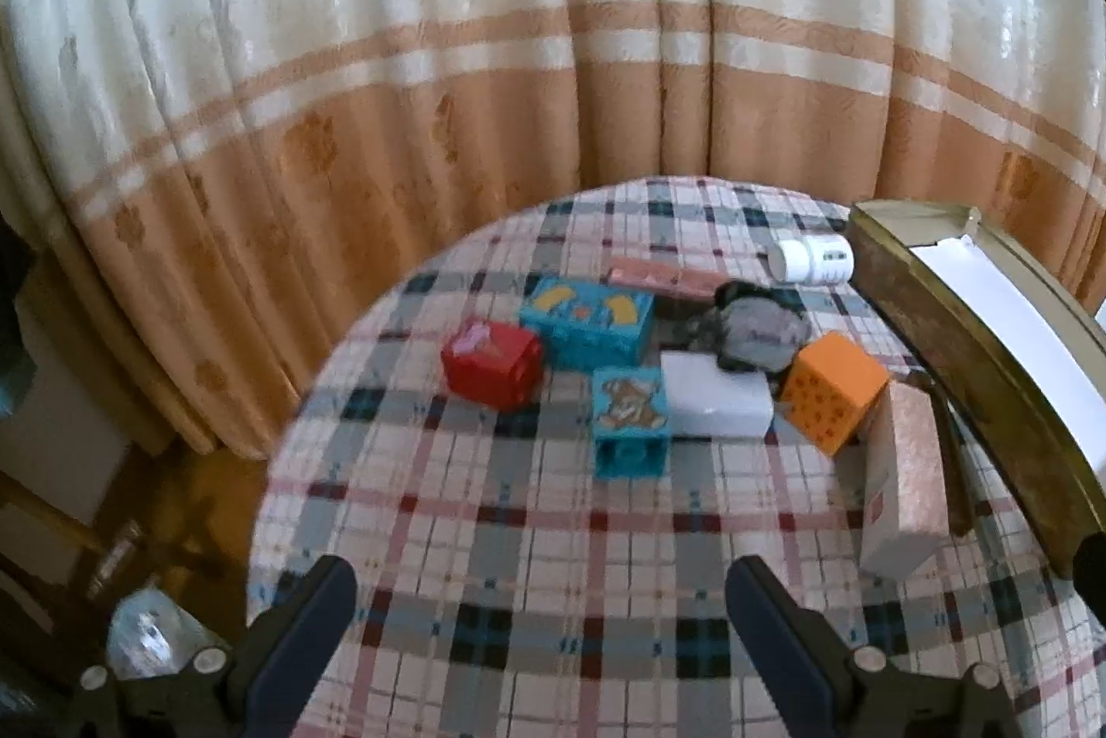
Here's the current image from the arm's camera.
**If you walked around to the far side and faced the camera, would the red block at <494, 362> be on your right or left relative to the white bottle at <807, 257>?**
right

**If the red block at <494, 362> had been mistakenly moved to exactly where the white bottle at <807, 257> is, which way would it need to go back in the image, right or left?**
left

